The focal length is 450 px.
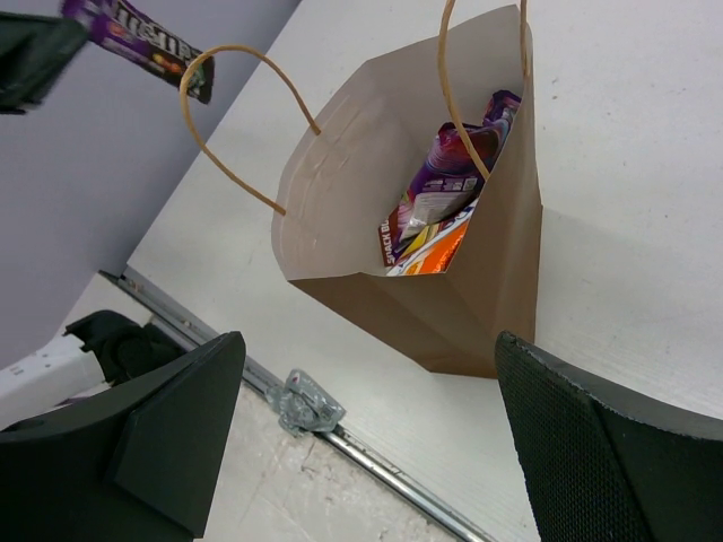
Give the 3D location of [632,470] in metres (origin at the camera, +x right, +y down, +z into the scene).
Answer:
(0.042, 0.031, 0.070)

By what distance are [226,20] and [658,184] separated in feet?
2.561

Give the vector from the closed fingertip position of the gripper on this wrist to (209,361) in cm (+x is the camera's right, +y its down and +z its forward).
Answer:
(-4.1, 0.4, -3.2)

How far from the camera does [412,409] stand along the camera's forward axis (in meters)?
0.497

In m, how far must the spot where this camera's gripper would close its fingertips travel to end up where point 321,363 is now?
0.428

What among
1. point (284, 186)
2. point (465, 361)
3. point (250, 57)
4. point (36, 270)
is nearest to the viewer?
point (284, 186)

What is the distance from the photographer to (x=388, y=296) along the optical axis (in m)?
0.283

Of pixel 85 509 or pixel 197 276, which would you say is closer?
pixel 85 509

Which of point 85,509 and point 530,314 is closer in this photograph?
point 85,509

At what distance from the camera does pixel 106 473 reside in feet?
0.238

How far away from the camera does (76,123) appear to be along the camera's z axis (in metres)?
0.700

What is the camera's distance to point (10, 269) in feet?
2.313

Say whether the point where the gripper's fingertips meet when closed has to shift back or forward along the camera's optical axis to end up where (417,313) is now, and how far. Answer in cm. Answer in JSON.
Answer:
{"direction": "forward", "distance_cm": 15.3}

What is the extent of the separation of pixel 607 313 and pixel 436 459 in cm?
23.3

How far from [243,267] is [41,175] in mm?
354

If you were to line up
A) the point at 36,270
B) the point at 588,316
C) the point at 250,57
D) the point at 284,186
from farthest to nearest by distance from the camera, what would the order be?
the point at 250,57, the point at 36,270, the point at 588,316, the point at 284,186

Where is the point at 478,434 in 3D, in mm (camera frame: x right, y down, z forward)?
(112, 162, 461)

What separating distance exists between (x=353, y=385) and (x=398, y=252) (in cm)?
20.8

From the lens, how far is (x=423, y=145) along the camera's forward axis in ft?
1.346

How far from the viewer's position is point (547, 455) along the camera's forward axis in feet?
0.341

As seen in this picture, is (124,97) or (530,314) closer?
(530,314)

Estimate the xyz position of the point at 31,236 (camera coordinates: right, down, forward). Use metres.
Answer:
(-0.550, -0.067, 0.710)

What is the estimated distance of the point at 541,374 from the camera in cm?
10.7

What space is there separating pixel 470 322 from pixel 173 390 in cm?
22.8

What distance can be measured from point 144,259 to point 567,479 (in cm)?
82.5

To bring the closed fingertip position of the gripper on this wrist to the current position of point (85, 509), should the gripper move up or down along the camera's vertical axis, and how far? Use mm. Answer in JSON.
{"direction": "down", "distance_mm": 18}

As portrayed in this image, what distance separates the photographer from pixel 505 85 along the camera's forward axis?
0.356 metres
